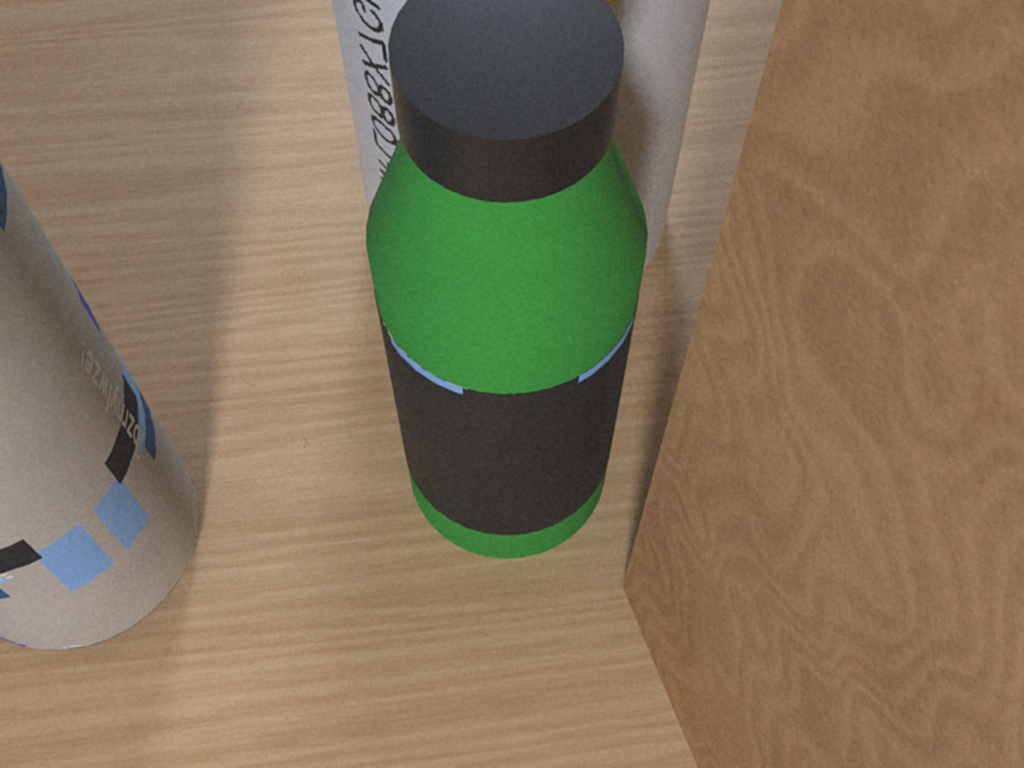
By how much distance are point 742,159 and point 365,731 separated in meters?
0.161

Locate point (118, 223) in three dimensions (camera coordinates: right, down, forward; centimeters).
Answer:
(-9.9, -4.0, 30.3)

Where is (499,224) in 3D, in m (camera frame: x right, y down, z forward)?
(-0.002, -0.022, 0.164)

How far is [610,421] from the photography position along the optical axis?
8.98 inches

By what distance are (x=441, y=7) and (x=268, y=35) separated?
190mm

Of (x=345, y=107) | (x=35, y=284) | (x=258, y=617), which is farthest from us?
(x=345, y=107)

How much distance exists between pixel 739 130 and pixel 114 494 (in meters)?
0.187

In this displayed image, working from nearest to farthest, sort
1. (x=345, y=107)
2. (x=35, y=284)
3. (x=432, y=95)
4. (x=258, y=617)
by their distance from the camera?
1. (x=432, y=95)
2. (x=35, y=284)
3. (x=258, y=617)
4. (x=345, y=107)

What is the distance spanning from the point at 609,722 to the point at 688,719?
1.8 cm

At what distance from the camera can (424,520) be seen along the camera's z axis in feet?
0.878

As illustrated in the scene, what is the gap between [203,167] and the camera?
311mm

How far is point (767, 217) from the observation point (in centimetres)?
12.6

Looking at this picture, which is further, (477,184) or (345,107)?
(345,107)

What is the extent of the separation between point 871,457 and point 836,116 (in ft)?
0.113

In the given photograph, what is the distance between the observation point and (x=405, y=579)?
0.261 meters

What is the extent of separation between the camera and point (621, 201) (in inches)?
6.91

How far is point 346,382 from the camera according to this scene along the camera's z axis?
0.283 meters

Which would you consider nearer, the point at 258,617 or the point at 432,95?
the point at 432,95

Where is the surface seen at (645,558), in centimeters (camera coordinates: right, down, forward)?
(2.5, 3.3, 23.1)

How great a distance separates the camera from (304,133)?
0.316 m

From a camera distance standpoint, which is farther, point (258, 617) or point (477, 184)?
point (258, 617)

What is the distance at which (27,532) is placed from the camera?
0.199m

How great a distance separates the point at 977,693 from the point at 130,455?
15.3 centimetres
